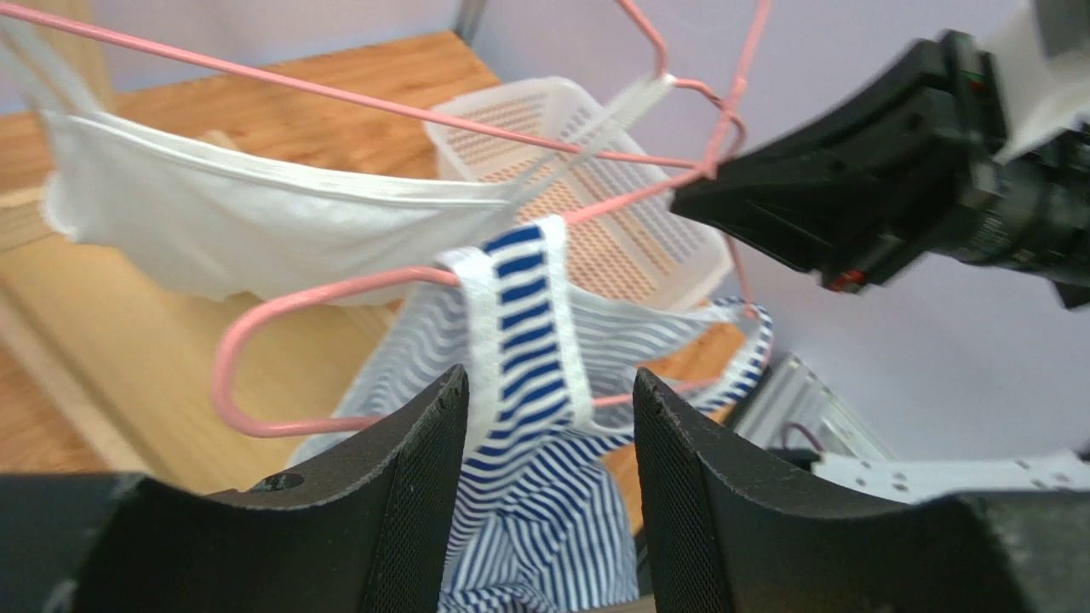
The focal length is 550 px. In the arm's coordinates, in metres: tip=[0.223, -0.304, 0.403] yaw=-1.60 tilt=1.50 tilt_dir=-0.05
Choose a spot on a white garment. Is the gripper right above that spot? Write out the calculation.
White garment: at (255, 218)
Going straight down, the gripper lands at: (362, 592)
Error right in the image ≈ -0.114 m
Error up in the image ≈ 0.128 m
Image right, in the arm's axes = (cos(yaw), sin(yaw)) = (cos(-1.60), sin(-1.60)) = (-0.029, -1.000)
Image up, in the arm's axes = (-sin(yaw), cos(yaw)) = (1.000, -0.029)
Move = error right × image right + error up × image up = -0.114 × (-0.029, -1.000) + 0.128 × (1.000, -0.029) = (0.131, 0.110) m
Target = tip + move = (0.223, -0.304) + (0.131, 0.110) = (0.354, -0.194) m
Distance to move = √(0.131² + 0.110²) = 0.171 m
Lined up (within 0.02 m)? 0.171 ≥ 0.02, so no
